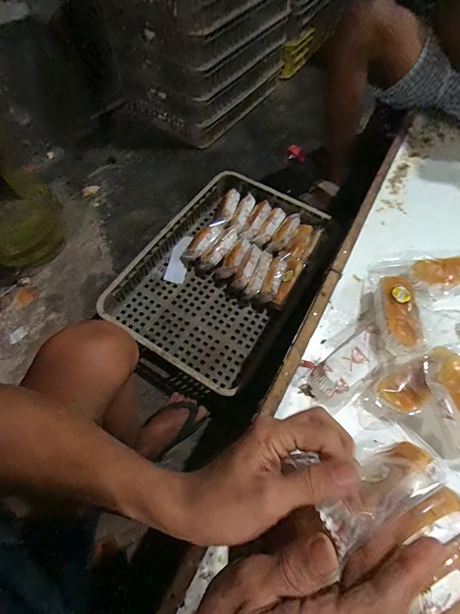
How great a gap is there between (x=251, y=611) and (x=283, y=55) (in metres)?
1.576

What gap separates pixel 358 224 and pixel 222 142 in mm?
843

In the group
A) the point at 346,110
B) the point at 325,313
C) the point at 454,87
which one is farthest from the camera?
the point at 346,110

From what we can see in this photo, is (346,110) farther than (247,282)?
Yes

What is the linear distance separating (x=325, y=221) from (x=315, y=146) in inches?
14.28

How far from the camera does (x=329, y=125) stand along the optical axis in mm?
1036

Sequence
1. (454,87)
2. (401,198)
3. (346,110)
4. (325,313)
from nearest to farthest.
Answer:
1. (325,313)
2. (401,198)
3. (454,87)
4. (346,110)

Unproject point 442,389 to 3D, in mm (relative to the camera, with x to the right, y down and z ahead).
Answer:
(284, 111, 412)

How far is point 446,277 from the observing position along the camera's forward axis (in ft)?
1.766

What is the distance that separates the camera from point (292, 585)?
0.167 metres

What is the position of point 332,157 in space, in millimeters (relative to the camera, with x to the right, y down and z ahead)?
(349, -511, 1052)

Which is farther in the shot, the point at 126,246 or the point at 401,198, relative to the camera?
the point at 126,246

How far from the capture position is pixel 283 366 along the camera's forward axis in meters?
0.469

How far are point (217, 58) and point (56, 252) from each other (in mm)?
767

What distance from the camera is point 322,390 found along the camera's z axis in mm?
447

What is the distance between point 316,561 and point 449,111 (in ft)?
3.685

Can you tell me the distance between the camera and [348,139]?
39.68 inches

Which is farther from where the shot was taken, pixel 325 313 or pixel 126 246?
pixel 126 246

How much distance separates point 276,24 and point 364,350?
1.209 m

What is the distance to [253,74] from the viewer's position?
112.1 centimetres

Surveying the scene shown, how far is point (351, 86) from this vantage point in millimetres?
928

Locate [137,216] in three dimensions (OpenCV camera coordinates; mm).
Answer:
(-303, -296, 1009)

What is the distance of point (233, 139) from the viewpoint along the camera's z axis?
1.262 metres
